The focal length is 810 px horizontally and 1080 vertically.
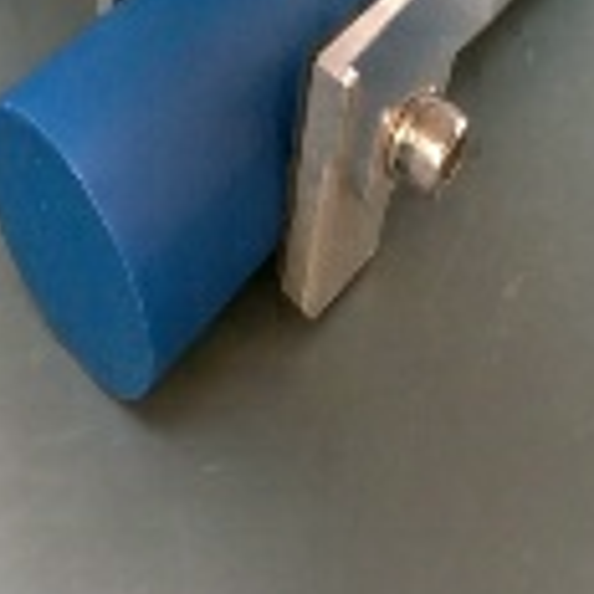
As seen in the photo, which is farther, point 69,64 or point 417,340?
point 417,340

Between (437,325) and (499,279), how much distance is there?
15mm

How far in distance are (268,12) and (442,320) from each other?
50 mm

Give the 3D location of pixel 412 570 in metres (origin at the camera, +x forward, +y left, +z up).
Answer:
(0.121, -0.017, -0.030)

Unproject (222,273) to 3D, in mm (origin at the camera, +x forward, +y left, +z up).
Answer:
(129, 12, 3)

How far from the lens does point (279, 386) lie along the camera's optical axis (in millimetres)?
135

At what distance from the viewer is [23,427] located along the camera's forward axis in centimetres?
12.8

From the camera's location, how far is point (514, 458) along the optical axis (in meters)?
0.132

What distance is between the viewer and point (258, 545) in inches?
4.75

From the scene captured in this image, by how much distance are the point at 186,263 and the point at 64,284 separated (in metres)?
0.024

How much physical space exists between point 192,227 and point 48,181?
0.022 meters

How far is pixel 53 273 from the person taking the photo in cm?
13.1

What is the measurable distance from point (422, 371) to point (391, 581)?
0.098ft

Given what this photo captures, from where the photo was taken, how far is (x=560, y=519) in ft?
0.417

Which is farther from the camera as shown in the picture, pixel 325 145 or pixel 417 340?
pixel 417 340

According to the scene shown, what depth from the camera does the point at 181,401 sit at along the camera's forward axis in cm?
13.2

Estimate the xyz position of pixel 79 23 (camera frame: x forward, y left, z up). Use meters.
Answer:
(0.181, 0.050, 0.047)

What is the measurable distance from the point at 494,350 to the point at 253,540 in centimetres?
4.9

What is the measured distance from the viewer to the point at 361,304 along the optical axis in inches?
5.72

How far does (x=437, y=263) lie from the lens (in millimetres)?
151
